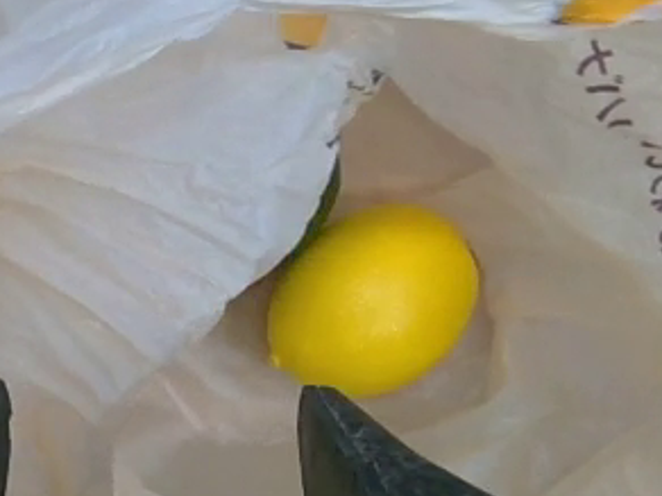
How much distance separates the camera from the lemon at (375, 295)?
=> About 31.7 centimeters.
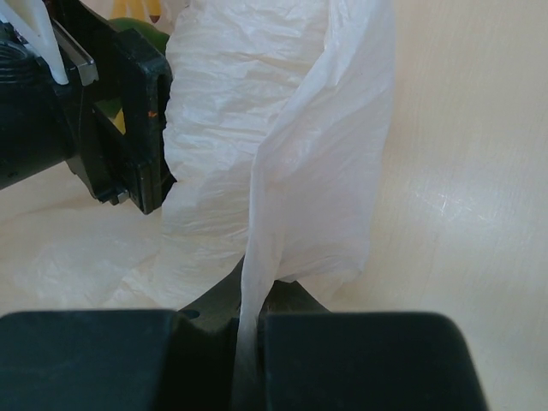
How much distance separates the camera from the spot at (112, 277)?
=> About 25.0 centimeters.
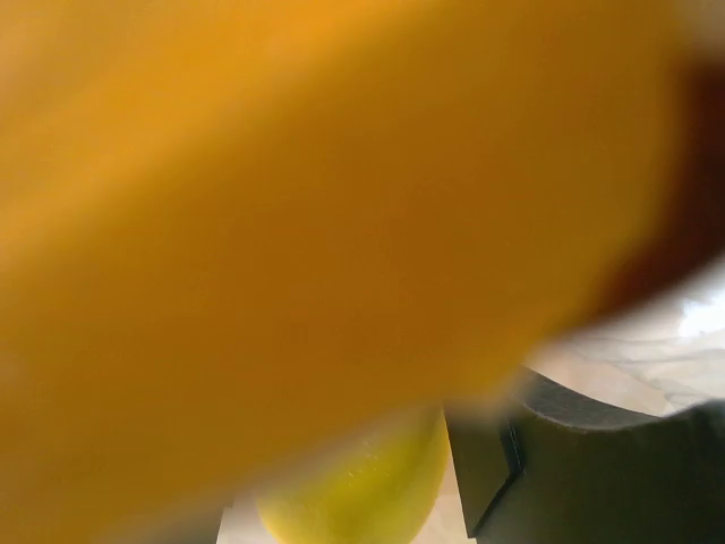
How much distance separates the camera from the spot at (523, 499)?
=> About 6.8 centimeters.
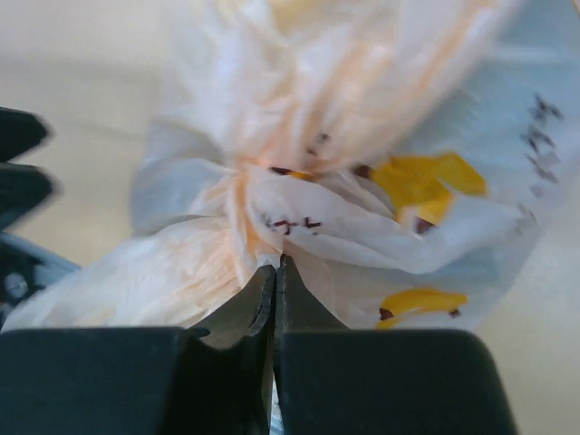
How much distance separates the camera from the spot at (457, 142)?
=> About 18.7 centimeters.
